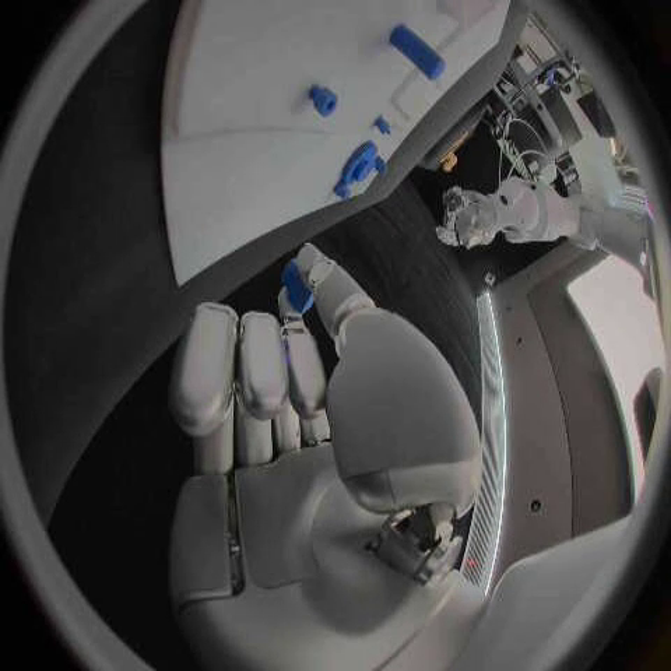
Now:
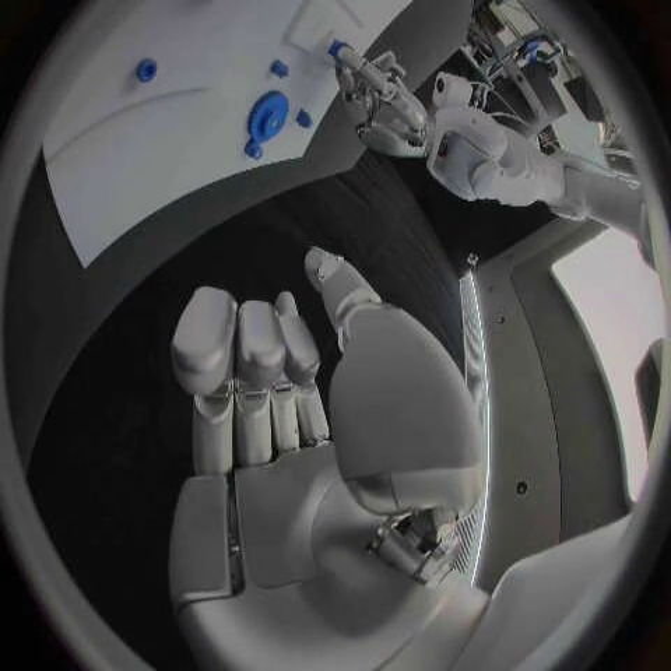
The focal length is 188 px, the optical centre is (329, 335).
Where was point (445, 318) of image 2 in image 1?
[463, 334]
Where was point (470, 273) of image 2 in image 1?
[487, 291]
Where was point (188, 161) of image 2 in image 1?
[299, 194]
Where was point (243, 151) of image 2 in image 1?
[333, 190]
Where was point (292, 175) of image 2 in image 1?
[351, 207]
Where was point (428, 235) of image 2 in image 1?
[448, 255]
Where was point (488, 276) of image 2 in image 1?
[506, 295]
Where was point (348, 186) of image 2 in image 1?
[375, 207]
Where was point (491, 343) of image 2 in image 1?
[508, 361]
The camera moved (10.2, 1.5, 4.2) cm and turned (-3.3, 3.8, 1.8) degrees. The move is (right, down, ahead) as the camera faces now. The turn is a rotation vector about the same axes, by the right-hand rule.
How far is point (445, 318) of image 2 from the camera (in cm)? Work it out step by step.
Match in image 1: (463, 334)
Lens distortion: too large to triangulate
Depth by eye ≈ 154.4 cm
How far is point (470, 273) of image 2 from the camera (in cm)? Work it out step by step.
Match in image 1: (487, 291)
Lens distortion: too large to triangulate
Depth by eye ≈ 218.8 cm
